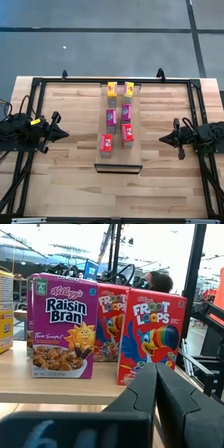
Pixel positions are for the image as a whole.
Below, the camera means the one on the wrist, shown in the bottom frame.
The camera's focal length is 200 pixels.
Prompt: How far away does the red box at column 150, row 336 sit from the point where this was shot, in mm? No need to be exact.
Response: about 257 millimeters

Prompt: How far away does the Raisin Bran box at column 60, row 326 sit from the point where this was shot, in mm? No need to be exact.
Response: about 249 millimeters

Prompt: Length of the Raisin Bran box at column 60, row 326 (longest side), in mm? No need to be exact.
Response: about 128 millimeters

